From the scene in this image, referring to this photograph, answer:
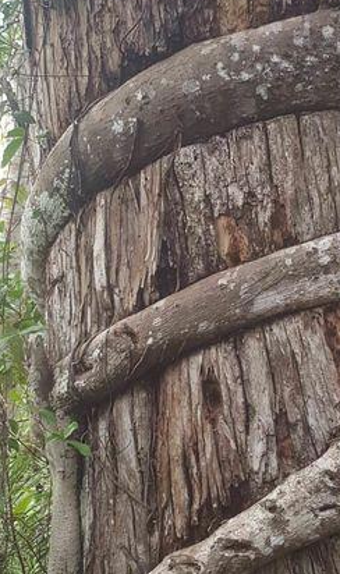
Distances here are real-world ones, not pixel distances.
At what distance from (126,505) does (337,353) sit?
51 cm

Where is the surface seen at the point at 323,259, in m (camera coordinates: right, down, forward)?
(0.31, -0.05, 1.47)

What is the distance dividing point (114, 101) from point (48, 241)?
1.23ft

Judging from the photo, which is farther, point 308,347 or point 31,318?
point 31,318

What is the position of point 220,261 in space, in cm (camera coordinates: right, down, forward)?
(10, -5, 152)

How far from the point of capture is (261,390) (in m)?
1.44

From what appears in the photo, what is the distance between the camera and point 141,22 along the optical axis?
169 cm

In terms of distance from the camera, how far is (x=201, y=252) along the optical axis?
1.54m

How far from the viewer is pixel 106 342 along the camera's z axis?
1.54 metres

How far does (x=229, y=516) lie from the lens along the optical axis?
4.55 feet

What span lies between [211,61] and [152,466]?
836 millimetres

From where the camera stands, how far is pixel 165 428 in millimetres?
1491

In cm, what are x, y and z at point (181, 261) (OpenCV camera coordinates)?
(3, -5, 156)

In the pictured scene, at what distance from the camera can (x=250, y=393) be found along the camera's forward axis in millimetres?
1439

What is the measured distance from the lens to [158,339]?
148cm

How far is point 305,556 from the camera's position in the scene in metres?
1.34

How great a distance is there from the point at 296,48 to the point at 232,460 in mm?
854

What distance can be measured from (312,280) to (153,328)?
0.32m

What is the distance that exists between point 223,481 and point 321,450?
0.62 feet

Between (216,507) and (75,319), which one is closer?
(216,507)
